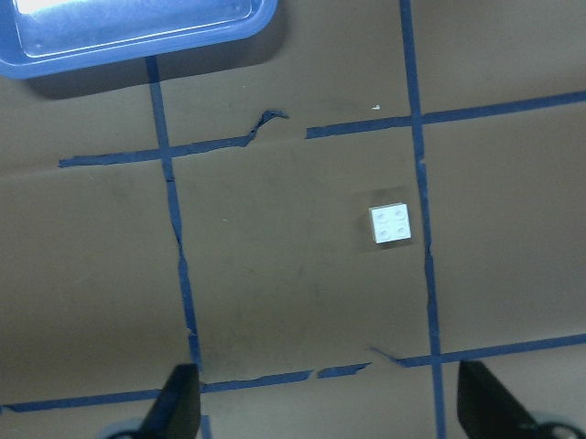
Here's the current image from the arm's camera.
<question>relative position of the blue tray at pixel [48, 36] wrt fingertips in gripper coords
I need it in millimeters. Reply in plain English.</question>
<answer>Approximately 240 mm to the left, 200 mm up and 253 mm forward.</answer>
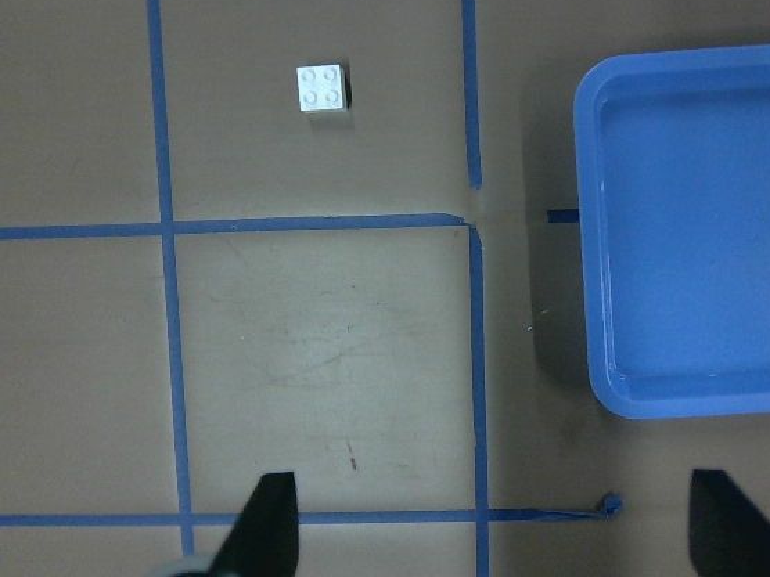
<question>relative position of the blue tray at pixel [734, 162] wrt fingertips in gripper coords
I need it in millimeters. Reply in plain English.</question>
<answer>Approximately 204 mm to the right, 84 mm up and 343 mm forward.</answer>
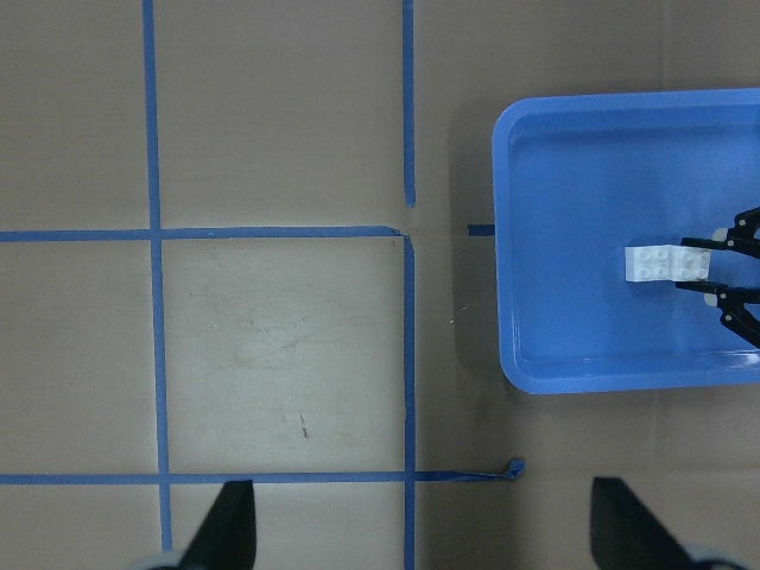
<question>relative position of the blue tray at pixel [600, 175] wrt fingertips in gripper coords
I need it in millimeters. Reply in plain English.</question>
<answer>Approximately 190 mm to the right, 122 mm up and 378 mm forward.</answer>
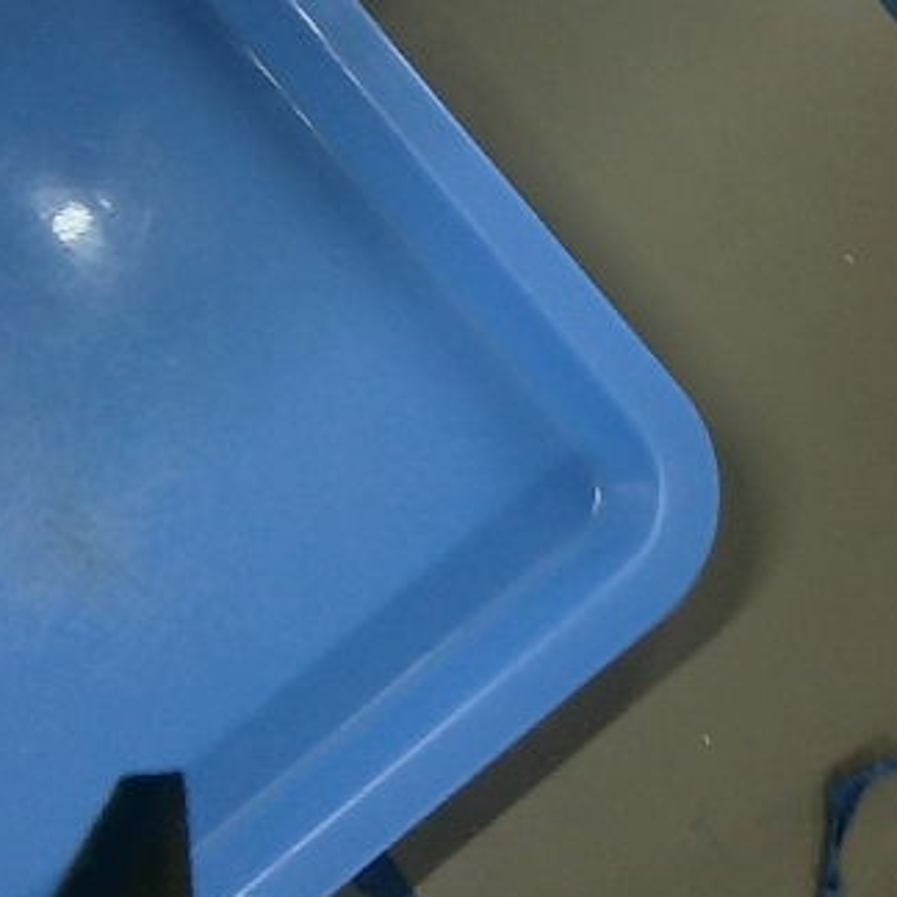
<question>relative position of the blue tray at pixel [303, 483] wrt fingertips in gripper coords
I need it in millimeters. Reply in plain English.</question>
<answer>Approximately 56 mm to the left, 3 mm up and 160 mm forward.</answer>
